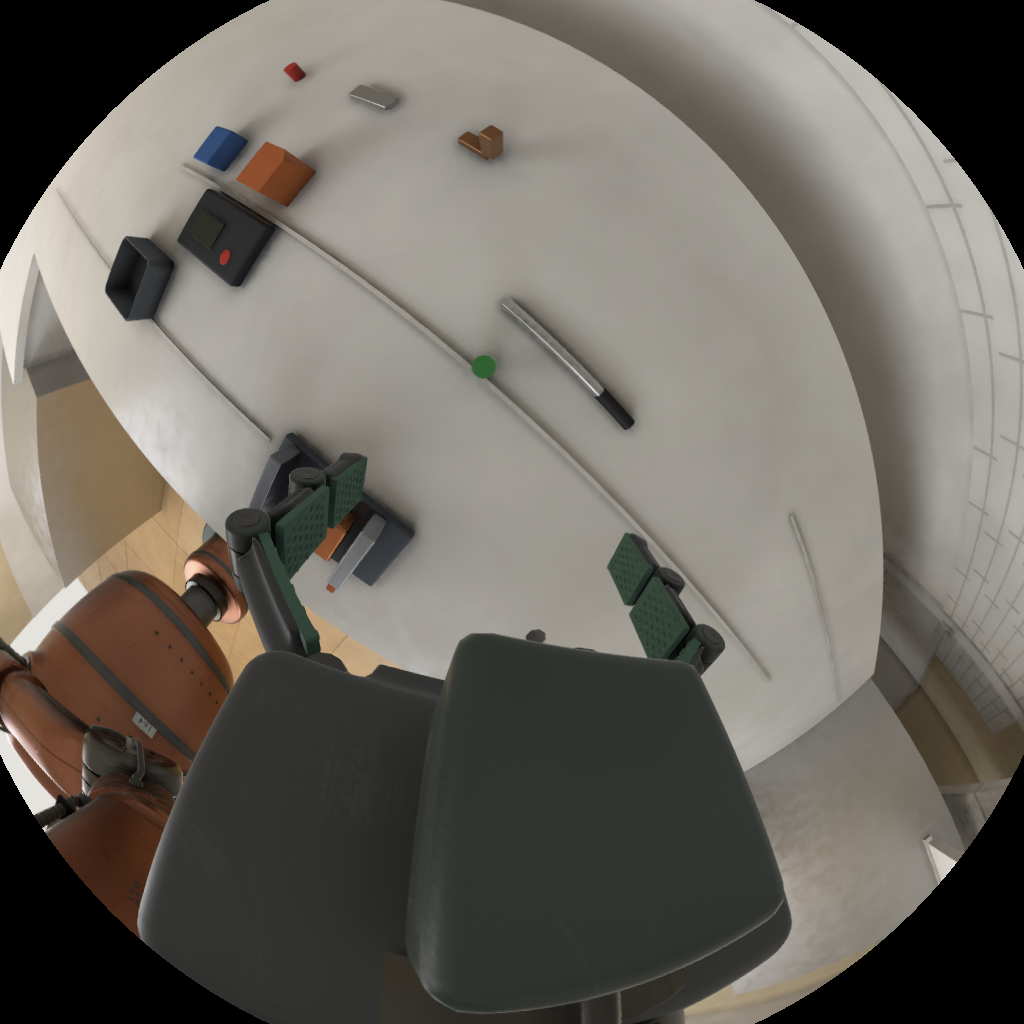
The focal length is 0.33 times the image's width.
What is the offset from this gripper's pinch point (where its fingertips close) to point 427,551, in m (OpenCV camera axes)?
(-0.079, 0.039, 0.172)

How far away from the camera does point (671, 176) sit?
0.583 ft

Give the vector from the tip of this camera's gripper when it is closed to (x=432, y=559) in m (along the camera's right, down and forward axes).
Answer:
(-0.075, 0.048, 0.177)

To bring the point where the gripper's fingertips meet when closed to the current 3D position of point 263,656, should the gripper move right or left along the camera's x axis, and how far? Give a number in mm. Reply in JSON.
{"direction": "left", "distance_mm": 29}

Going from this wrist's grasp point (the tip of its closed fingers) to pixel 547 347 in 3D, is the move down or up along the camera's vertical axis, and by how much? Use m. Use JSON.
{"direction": "up", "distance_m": 0.135}

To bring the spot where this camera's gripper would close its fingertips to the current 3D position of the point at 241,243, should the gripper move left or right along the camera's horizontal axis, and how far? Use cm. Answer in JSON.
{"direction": "left", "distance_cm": 24.6}

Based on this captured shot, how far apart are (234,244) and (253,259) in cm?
3.0

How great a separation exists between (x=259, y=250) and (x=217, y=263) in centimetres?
5.1

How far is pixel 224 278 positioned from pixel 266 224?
6.7 centimetres

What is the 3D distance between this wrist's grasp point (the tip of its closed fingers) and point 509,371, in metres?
0.153

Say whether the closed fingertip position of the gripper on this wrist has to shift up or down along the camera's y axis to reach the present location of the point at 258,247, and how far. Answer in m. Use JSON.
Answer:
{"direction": "up", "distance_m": 0.251}

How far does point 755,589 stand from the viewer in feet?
1.266

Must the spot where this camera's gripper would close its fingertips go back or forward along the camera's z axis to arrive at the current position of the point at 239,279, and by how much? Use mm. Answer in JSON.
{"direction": "forward", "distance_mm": 27}

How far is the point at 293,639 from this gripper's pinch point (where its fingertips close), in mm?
120

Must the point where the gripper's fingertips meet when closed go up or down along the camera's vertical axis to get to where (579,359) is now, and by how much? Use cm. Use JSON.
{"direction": "up", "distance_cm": 13.0}

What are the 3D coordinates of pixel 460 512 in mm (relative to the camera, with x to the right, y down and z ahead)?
(-49, 0, 325)

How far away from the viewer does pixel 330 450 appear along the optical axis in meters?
0.293

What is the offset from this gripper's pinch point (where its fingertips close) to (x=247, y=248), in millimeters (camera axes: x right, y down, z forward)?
(-238, -247, 8)

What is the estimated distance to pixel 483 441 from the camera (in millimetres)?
295

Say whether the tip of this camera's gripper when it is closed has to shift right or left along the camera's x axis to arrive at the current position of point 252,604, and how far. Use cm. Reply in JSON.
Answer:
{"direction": "left", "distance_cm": 6.1}
